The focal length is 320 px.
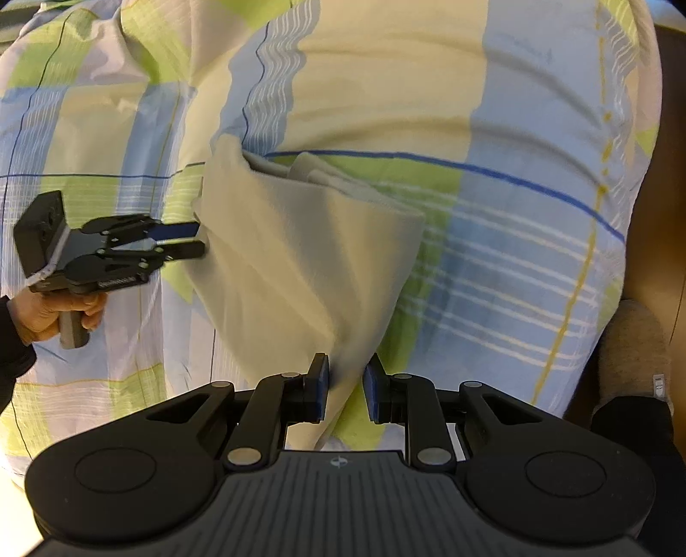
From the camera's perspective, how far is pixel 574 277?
0.125 m

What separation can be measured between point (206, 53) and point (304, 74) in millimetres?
212

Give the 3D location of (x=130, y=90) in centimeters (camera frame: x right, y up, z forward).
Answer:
(-33.6, 32.2, 35.0)

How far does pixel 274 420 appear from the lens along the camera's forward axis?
0.071 m

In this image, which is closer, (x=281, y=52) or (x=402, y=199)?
(x=402, y=199)

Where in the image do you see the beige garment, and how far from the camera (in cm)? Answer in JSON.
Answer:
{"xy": [279, 266], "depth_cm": 18.4}

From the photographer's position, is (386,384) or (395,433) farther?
(395,433)

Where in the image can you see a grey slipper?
[635, 343]

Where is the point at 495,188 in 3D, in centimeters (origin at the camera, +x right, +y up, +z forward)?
(7.5, 5.1, 13.7)

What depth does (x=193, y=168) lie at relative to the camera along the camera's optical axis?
357 mm

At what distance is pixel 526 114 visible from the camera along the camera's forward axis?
12.1 centimetres

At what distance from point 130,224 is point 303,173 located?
0.231 m

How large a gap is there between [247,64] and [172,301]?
0.341 metres

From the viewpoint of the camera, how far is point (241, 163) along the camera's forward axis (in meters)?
0.214

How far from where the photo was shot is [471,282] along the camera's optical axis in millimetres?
150

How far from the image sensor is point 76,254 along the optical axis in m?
0.238

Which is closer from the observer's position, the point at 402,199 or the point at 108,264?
the point at 402,199

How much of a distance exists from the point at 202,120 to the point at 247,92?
0.120m

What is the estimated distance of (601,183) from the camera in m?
0.112
